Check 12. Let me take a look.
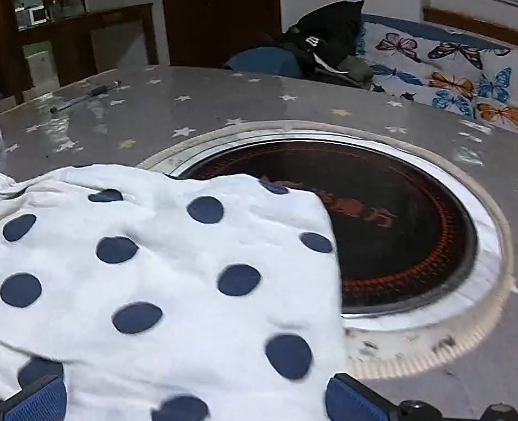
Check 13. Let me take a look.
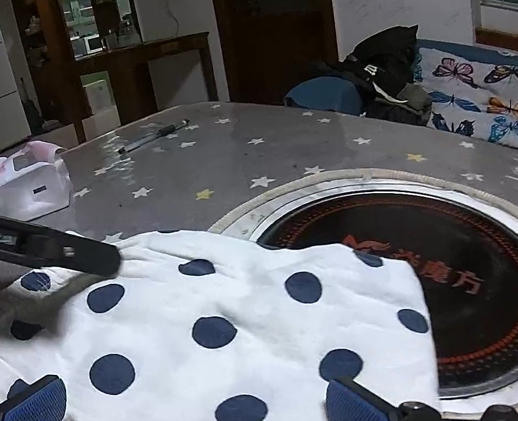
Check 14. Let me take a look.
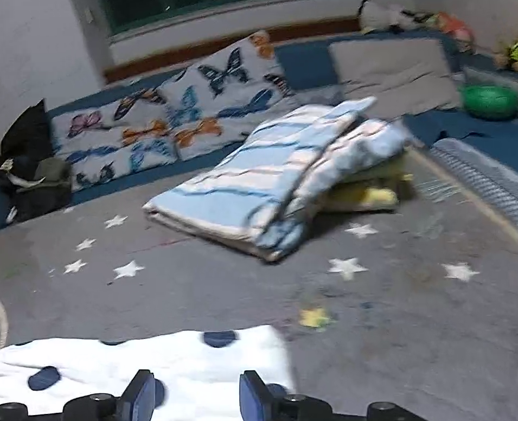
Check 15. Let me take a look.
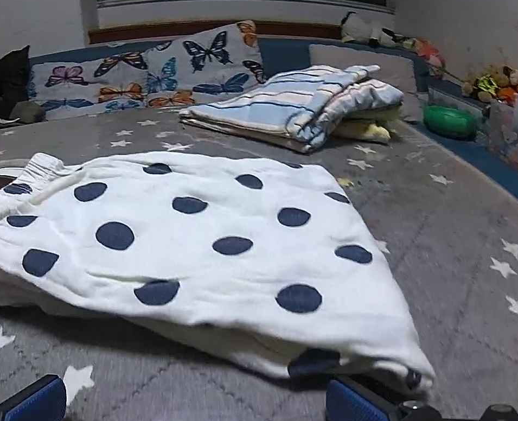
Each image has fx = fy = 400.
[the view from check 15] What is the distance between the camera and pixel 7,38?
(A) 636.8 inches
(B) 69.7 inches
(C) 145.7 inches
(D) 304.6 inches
B
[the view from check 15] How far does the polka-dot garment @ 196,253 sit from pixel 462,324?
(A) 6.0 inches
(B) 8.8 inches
A
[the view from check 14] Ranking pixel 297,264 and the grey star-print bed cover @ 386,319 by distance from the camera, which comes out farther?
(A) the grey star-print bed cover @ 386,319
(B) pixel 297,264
B
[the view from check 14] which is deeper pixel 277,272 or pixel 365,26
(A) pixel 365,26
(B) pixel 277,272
A
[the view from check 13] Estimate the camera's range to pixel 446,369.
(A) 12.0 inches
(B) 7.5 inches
B
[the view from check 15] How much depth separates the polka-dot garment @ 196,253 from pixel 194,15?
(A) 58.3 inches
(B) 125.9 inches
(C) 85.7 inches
C
